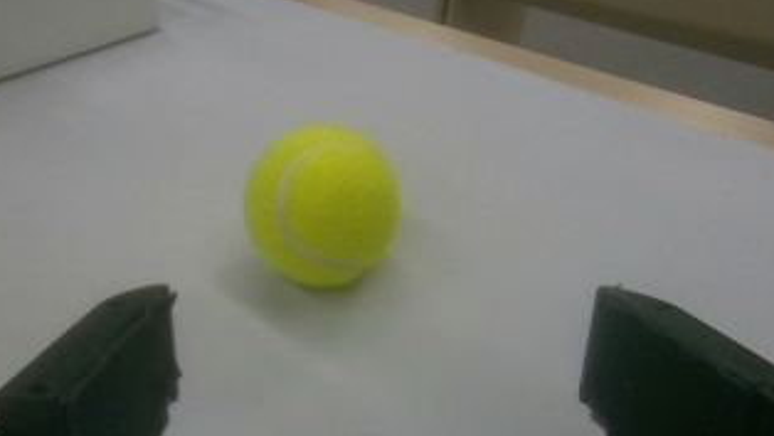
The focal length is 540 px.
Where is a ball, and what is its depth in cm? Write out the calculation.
Position in the image: (321, 205)
Edge pixels: (322, 124), (322, 286)
Size in pixels = 286 - 124 = 162 px
Actual size ≈ 6.5 cm
Distance from the camera = focal length × actual size / size in pixels = 540 × 6.5 / 162 = 21.7 cm
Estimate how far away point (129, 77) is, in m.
0.39
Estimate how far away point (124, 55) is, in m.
0.42
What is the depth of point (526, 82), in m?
0.40
